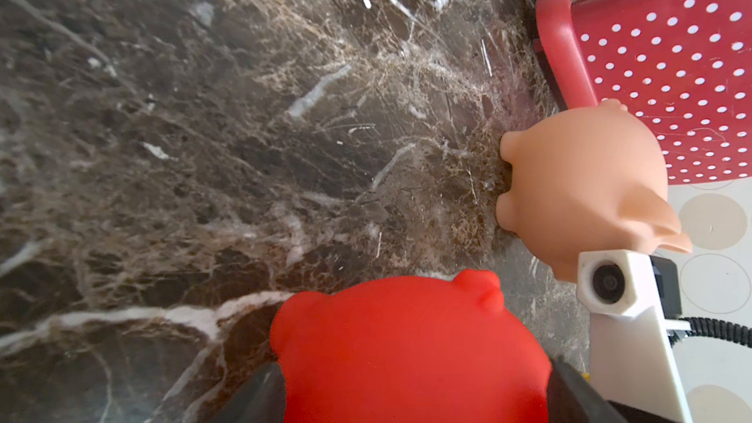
Question: Moving straight at a fixed speed, which of the pale pink piggy bank at (583, 200) or the red plastic piggy bank at (415, 369) would take the camera more seconds to touch?
1) the red plastic piggy bank 2) the pale pink piggy bank
Answer: 2

Question: Would the pale pink piggy bank at (583, 200) need a longer hook than the red plastic piggy bank at (415, 369) to pull it in to the camera?
1) yes 2) no
Answer: 1

Question: Passing an item from the spot of the red plastic piggy bank at (415, 369) to the spot of the pale pink piggy bank at (583, 200), which image direction does it move: left or right?
1) right 2) left
Answer: 1

Question: If this picture were rotated 90 degrees clockwise, which of the red plastic piggy bank at (415, 369) or the pale pink piggy bank at (583, 200) would be further left?
1) the pale pink piggy bank 2) the red plastic piggy bank
Answer: 2

Question: Would a rule saying the gripper must be to the right of the pale pink piggy bank at (583, 200), in the camera's view, be satisfied?
1) yes 2) no
Answer: 2

